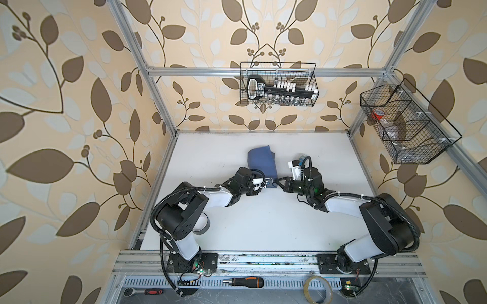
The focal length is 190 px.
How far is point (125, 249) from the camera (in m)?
0.813
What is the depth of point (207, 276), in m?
0.727
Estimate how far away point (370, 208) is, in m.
0.475
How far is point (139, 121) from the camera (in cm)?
91.6
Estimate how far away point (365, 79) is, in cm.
97.5
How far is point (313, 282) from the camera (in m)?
0.715
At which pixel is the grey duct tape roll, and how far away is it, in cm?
(203, 225), 81.0 cm
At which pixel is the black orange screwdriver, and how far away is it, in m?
(252, 282), 0.690 m
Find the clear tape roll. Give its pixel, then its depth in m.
(307, 282), 0.712 m
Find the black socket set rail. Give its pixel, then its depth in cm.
(257, 87), 85.0 cm
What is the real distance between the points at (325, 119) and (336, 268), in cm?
82.1
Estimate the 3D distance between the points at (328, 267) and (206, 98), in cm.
100.6
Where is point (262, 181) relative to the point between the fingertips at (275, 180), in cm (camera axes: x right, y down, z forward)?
-6.5, -1.1, -9.5
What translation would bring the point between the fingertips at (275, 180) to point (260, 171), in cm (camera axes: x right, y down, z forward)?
-7.5, -5.1, -7.9
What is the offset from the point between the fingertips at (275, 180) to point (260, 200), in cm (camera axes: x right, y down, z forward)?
-6.8, 10.5, 4.0
